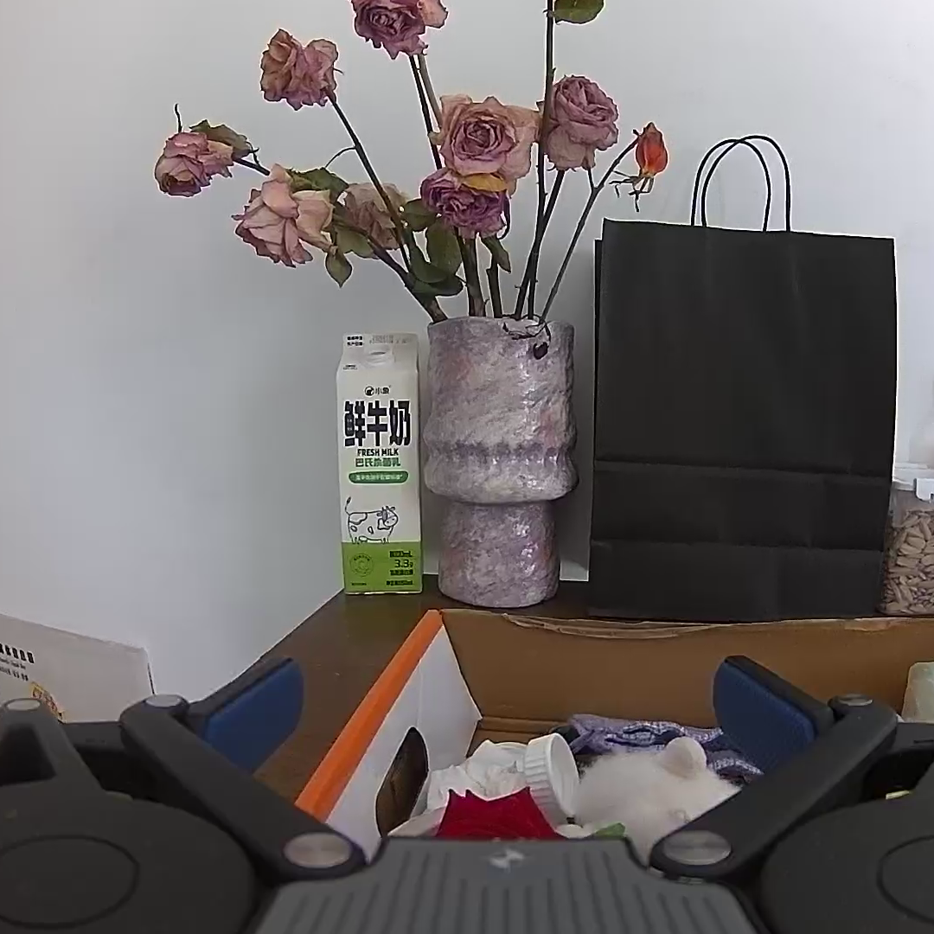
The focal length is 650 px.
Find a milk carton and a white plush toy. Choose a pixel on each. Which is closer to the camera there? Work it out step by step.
Milk carton: at (380, 464), depth ≈ 56.3 cm
White plush toy: at (651, 785), depth ≈ 18.3 cm
Comparison: 18.3 < 56.3
Closer: white plush toy
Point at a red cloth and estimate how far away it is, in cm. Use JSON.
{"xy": [488, 814], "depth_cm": 17.3}
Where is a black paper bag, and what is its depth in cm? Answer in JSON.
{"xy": [744, 422], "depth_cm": 49.8}
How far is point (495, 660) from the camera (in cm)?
34.4
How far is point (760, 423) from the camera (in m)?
0.495
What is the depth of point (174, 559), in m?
0.732
